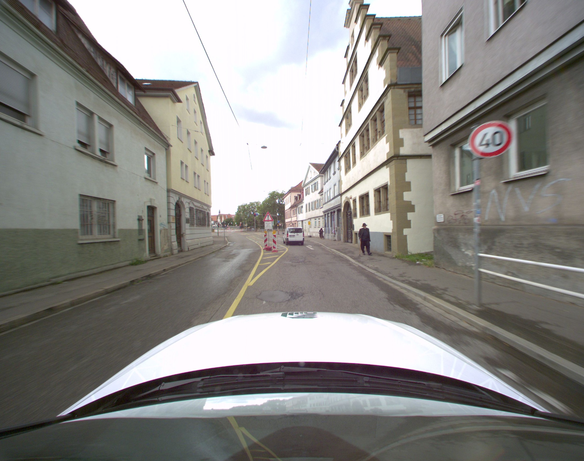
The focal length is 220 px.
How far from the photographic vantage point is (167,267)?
9597 millimetres

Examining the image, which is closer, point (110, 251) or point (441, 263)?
point (441, 263)

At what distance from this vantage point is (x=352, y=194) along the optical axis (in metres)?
17.3

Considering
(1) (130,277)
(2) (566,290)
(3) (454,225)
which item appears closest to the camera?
(2) (566,290)

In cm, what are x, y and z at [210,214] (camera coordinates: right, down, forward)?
(-1013, -167, 2587)

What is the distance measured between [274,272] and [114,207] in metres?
7.56

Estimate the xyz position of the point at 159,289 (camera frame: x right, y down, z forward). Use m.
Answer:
(-3.89, 1.68, 6.22)

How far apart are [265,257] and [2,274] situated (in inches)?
356

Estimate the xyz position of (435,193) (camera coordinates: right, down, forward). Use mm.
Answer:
(4629, -1189, 7266)

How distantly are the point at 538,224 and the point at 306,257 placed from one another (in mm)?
9256

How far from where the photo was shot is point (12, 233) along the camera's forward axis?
557 cm

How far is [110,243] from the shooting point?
8998 mm

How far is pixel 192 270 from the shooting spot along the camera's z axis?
9.18 metres

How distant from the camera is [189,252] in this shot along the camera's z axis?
55.0ft

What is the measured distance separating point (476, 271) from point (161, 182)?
15.6m

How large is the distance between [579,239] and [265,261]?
32.1 feet

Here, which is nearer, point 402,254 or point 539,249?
point 539,249

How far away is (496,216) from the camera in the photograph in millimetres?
5089

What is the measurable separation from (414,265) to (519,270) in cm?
346

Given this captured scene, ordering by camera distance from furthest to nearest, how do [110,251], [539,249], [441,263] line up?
1. [110,251]
2. [441,263]
3. [539,249]

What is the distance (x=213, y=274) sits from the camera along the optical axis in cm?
798

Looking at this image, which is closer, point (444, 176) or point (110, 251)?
point (444, 176)

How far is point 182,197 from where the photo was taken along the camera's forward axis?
1697 centimetres
